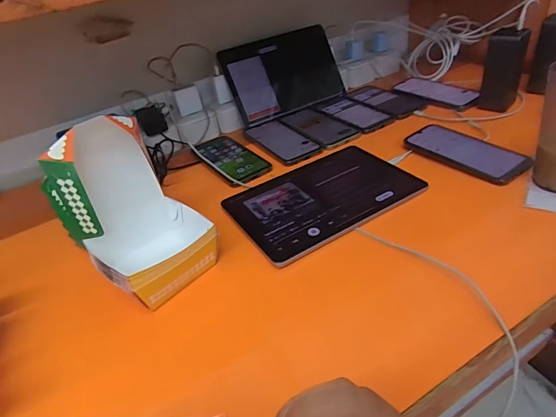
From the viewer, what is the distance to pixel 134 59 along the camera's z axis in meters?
0.725

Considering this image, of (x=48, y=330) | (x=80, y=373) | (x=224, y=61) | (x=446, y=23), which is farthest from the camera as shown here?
(x=446, y=23)

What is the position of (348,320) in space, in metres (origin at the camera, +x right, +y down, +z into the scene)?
(0.077, 0.121, 0.408)

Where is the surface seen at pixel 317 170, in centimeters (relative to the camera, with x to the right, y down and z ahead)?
(6.1, -5.9, 58.7)

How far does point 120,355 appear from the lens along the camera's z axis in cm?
38.5

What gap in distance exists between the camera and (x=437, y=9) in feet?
3.006

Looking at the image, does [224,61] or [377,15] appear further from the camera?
[377,15]

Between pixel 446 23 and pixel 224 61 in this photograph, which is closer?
pixel 224 61

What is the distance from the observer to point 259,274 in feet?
1.438

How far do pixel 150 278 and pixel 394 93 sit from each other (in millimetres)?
629

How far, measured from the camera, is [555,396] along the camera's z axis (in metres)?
1.047

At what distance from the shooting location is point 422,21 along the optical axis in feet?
3.125

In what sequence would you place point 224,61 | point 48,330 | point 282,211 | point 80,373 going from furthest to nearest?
point 224,61, point 282,211, point 48,330, point 80,373

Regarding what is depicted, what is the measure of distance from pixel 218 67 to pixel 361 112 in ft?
0.957

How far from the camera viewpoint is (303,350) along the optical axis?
0.397 meters

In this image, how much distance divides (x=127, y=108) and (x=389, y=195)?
499mm

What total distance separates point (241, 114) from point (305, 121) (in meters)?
0.131

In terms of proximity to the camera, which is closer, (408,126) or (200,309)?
(200,309)

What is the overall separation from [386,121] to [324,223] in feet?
1.021

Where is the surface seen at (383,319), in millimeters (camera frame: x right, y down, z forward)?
(112, 117, 399)

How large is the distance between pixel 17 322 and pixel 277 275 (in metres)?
0.289

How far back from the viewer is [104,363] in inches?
14.87

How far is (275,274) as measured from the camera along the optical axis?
43.7cm
